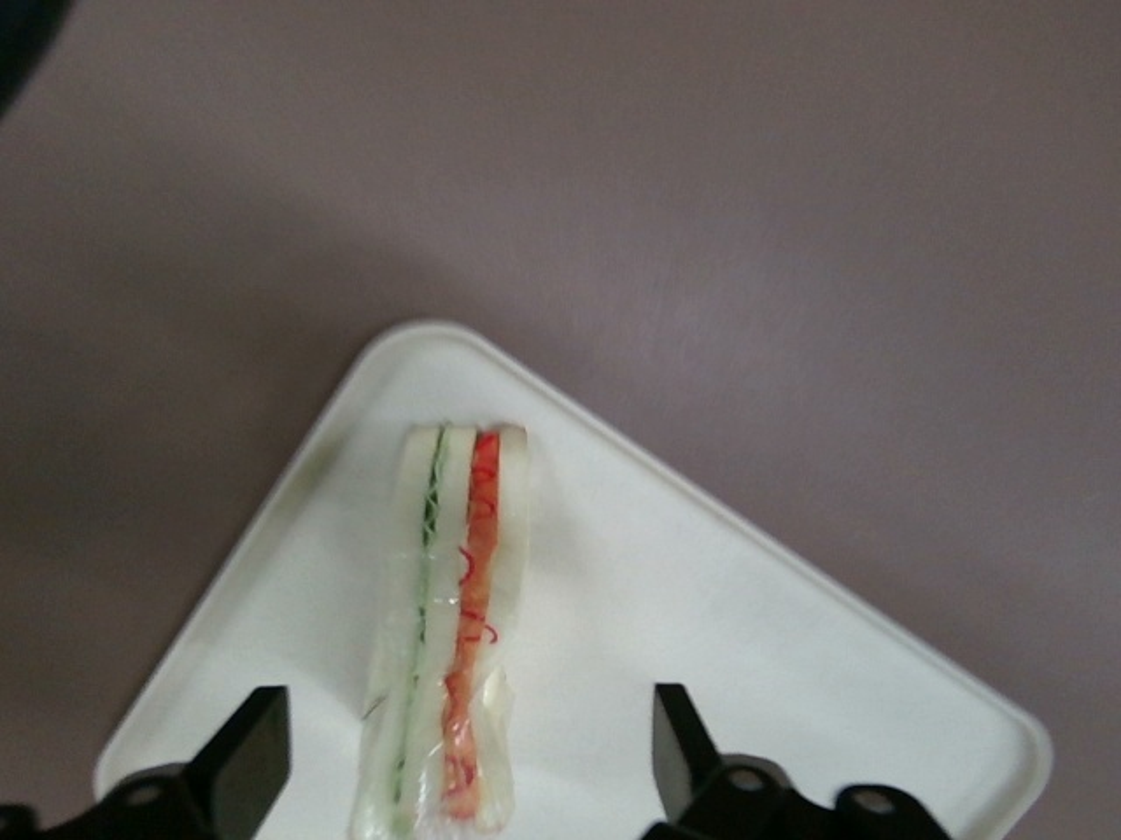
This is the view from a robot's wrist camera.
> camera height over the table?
0.28 m
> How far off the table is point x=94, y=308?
0.00 m
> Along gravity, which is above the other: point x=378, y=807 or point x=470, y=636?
Point x=378, y=807
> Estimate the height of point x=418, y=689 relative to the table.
0.06 m
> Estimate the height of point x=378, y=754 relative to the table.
0.07 m
